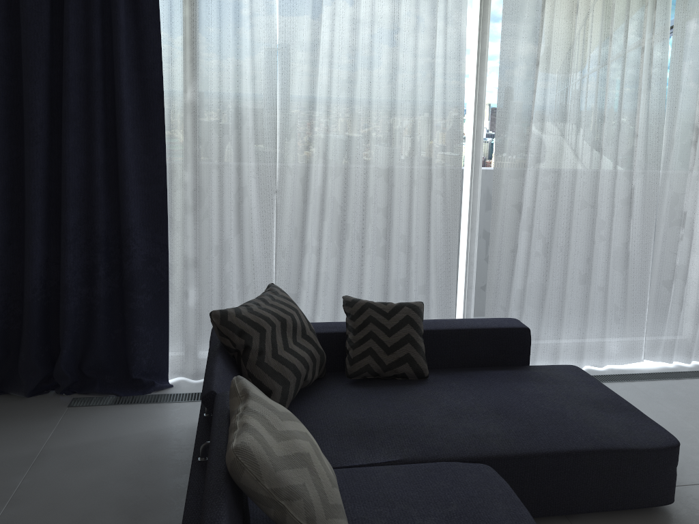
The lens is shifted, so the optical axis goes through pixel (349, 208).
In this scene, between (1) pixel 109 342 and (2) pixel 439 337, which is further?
(1) pixel 109 342

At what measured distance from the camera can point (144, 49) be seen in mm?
3183

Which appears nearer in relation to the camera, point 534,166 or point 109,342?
point 109,342

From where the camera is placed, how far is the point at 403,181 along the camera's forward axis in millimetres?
3609

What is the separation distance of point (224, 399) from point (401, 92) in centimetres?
219

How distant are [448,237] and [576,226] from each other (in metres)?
0.84

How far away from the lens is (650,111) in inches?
148

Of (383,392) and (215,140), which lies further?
(215,140)

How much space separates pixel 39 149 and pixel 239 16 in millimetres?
1254

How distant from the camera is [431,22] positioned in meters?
3.45

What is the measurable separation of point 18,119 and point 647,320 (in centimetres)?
394

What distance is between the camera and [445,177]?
142 inches

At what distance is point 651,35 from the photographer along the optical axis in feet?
12.0

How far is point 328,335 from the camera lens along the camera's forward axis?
2945mm

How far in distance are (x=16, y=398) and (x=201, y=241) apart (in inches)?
50.5

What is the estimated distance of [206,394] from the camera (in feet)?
6.64

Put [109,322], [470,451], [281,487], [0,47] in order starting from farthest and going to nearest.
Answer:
1. [109,322]
2. [0,47]
3. [470,451]
4. [281,487]

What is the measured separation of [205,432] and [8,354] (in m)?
1.84

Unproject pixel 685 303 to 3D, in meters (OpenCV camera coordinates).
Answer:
(2.22, 0.63, 4.00)

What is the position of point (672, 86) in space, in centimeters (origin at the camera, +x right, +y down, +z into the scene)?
(201, -76, 374)

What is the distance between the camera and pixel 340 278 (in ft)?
11.7

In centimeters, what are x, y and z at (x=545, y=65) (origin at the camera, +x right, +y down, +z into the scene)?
(116, -85, 358)

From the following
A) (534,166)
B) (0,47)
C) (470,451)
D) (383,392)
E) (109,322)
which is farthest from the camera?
(534,166)
